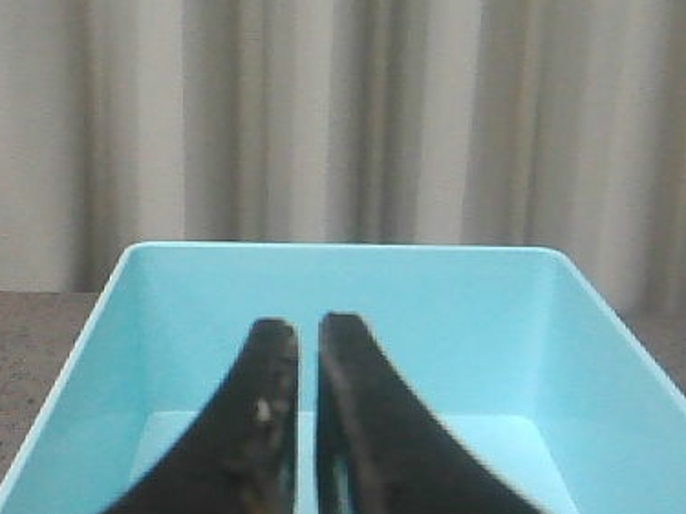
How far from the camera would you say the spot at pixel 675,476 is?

It's 350 mm away.

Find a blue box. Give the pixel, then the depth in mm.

432,322, 510 mm

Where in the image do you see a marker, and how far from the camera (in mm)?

I can't tell, because I don't see any marker.

